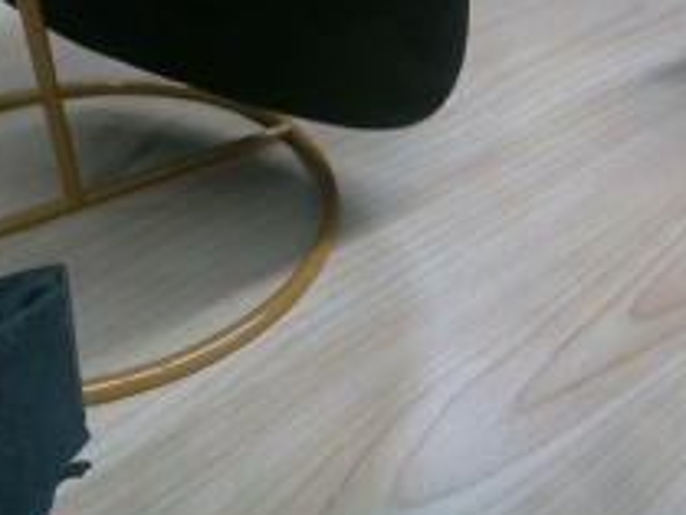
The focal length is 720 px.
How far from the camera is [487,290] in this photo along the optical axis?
0.199 meters

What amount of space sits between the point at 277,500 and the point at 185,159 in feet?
0.431

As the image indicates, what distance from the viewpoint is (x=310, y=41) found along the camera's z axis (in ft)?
0.566

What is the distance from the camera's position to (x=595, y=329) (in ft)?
0.616

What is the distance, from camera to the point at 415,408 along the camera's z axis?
0.545ft

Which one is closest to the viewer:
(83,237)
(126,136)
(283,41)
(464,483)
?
(464,483)

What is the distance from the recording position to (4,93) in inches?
10.76

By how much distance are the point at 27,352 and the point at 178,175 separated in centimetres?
16.6

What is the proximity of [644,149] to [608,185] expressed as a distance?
0.031m

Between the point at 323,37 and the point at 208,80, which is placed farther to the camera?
the point at 208,80

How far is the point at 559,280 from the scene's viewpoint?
203 millimetres

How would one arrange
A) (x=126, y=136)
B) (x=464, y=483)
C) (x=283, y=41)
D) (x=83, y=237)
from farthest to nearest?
(x=126, y=136) → (x=83, y=237) → (x=283, y=41) → (x=464, y=483)

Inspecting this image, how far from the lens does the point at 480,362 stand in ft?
0.584

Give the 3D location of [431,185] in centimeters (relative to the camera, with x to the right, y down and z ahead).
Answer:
(3.0, -2.4, 23.9)

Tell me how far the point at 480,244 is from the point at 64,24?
14.8 centimetres

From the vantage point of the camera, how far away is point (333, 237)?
0.211m

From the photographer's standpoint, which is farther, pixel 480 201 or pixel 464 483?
pixel 480 201

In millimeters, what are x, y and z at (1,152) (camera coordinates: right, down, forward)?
(-117, -36, 247)

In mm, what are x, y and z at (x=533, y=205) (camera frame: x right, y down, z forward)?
(62, -17, 231)

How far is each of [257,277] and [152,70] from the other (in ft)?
0.272

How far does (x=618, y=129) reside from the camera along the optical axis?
0.888ft

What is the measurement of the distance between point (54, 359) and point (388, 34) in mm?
111

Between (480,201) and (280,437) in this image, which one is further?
(480,201)
